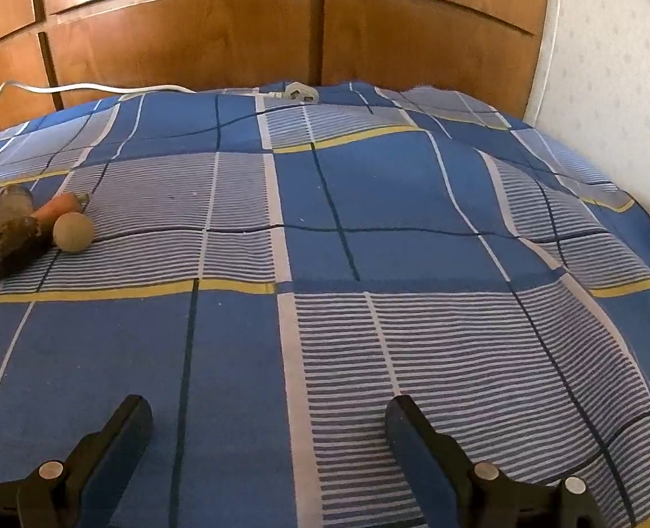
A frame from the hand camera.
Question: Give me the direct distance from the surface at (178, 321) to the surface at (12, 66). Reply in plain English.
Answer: Measured point to point, the surface at (178, 321) and the surface at (12, 66) are 53.0 cm apart.

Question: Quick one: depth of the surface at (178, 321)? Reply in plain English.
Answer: The surface at (178, 321) lies at roughly 13.7 cm from the camera.

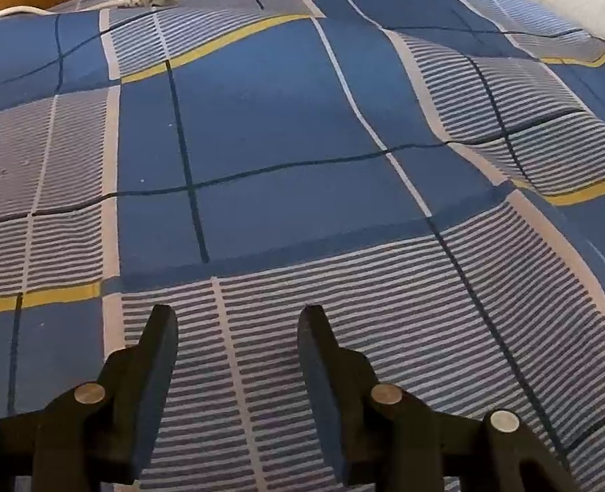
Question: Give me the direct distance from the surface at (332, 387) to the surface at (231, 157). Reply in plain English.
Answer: Measured point to point, the surface at (332, 387) and the surface at (231, 157) are 12.7 cm apart.

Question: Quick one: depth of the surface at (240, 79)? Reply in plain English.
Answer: The surface at (240, 79) lies at roughly 21.4 cm from the camera.

